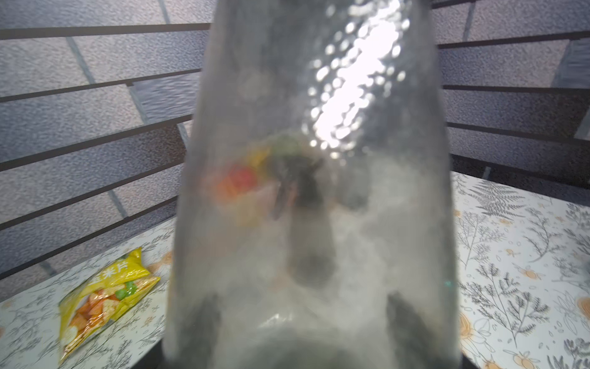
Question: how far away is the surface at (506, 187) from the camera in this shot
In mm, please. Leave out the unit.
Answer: 481

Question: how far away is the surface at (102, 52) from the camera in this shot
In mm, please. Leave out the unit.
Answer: 415

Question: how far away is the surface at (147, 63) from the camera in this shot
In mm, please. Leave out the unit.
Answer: 463

